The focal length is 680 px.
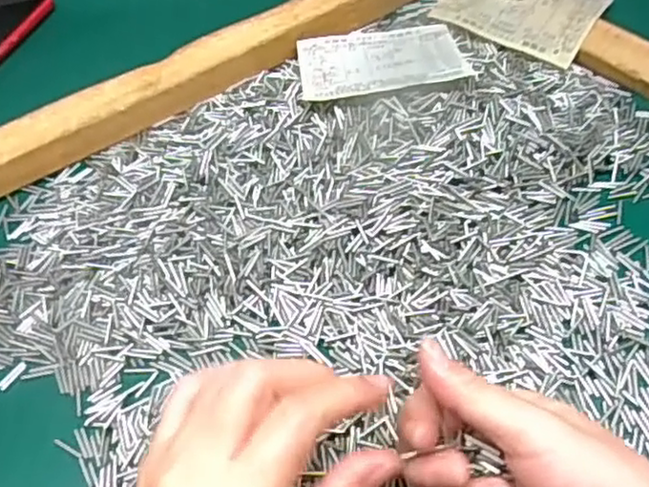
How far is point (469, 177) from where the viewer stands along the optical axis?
414 millimetres

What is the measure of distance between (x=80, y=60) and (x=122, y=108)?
327 mm

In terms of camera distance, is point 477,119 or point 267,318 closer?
point 267,318

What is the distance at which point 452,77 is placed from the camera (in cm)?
43.4

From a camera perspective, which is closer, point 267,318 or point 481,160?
point 267,318

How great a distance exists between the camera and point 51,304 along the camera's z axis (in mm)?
397

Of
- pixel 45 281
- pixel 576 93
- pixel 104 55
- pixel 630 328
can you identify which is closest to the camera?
pixel 630 328

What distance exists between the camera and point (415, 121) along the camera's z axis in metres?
0.427

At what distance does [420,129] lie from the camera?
425 millimetres

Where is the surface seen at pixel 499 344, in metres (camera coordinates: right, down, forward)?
(0.090, 0.052, 0.350)

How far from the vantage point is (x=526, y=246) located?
1.271ft

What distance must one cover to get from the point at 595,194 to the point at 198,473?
29.7 centimetres

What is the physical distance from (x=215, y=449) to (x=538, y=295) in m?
0.214

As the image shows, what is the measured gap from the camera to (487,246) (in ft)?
1.263

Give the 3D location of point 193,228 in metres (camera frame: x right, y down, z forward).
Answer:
(-0.079, -0.009, 0.411)

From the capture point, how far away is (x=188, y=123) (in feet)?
1.547

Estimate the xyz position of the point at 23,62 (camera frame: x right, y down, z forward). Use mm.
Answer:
(-314, -189, 710)

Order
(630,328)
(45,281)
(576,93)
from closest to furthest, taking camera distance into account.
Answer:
1. (630,328)
2. (45,281)
3. (576,93)

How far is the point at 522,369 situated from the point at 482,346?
22mm

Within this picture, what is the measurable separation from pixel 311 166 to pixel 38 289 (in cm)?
18.1

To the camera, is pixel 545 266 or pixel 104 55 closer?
pixel 545 266

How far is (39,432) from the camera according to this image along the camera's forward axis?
0.352m

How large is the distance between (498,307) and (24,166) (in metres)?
0.316
